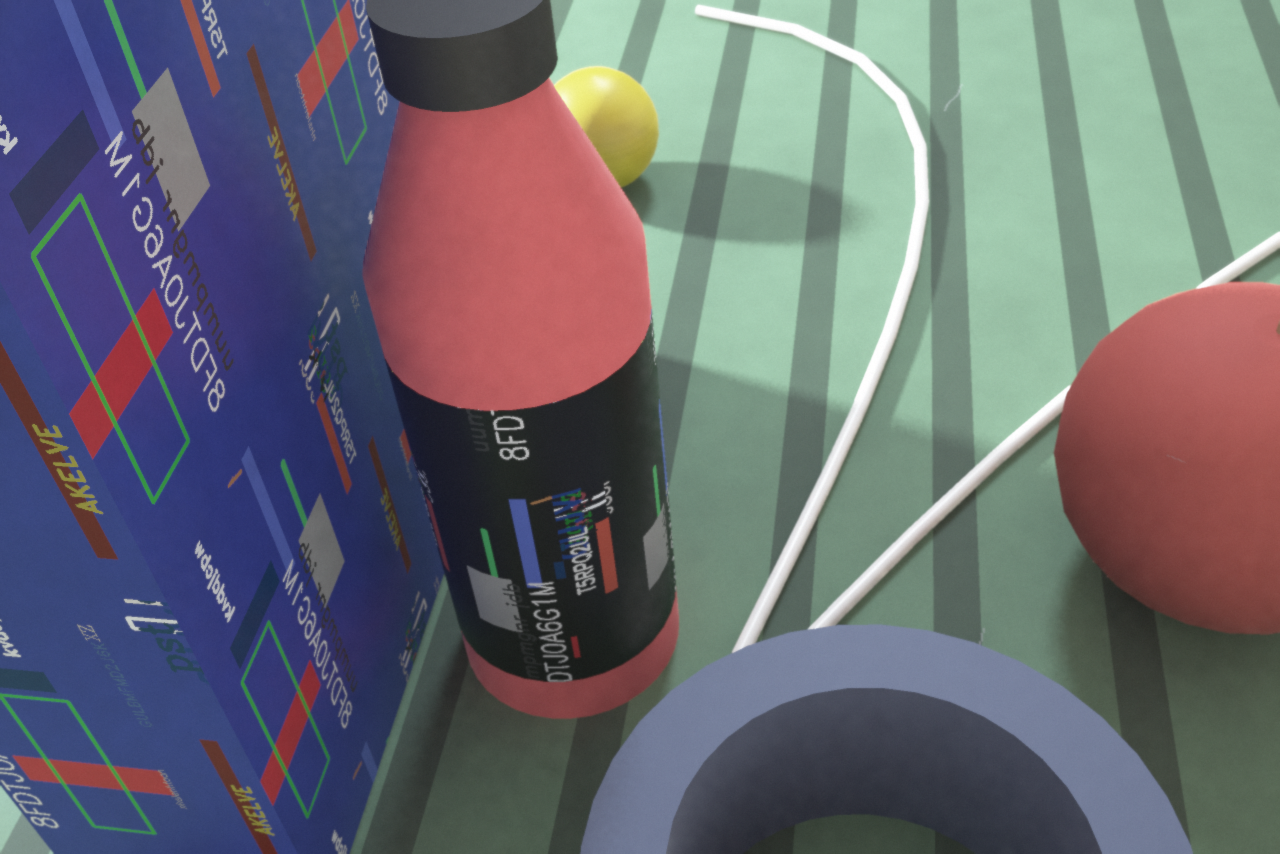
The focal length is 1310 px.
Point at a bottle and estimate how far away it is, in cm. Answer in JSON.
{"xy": [522, 359], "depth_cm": 23.4}
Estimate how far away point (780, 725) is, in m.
0.258
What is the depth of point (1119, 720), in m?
0.300
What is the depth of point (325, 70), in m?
0.254
